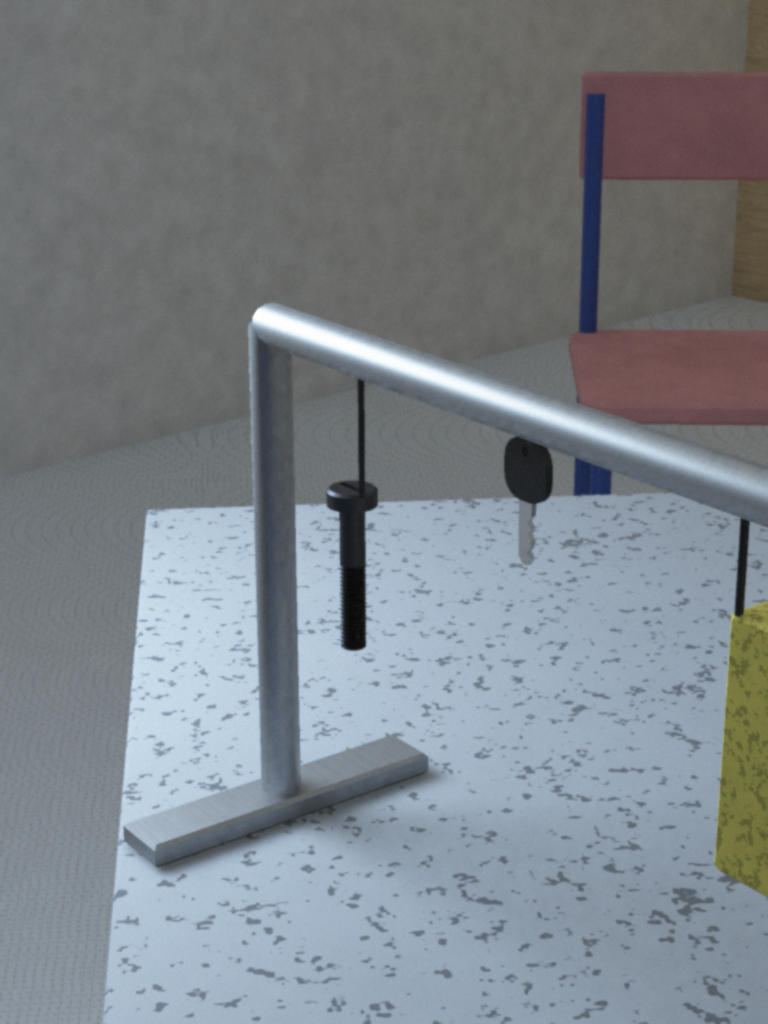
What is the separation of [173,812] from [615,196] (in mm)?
3996

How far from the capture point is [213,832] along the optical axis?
884 mm

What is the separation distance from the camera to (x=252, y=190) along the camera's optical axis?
3.929 m

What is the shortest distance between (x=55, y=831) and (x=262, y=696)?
1527 mm

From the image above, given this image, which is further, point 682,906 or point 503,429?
point 682,906

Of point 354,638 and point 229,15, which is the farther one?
point 229,15

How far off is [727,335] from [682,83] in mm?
385

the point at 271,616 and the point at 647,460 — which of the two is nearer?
the point at 647,460

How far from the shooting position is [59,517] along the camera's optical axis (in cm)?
345.8

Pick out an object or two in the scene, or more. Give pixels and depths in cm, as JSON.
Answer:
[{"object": "key", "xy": [527, 486], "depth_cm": 71.8}]

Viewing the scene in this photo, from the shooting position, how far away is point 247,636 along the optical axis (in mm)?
1128

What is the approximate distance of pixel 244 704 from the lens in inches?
40.87

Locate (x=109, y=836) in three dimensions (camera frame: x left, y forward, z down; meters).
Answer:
(0.343, 2.339, 0.405)

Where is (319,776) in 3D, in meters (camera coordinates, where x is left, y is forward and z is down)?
(0.032, 0.931, 0.132)

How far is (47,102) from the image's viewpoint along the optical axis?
354.4 cm

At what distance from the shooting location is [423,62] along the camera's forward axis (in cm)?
416.8

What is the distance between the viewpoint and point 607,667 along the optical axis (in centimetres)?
108.3

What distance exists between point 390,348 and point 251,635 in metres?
0.398
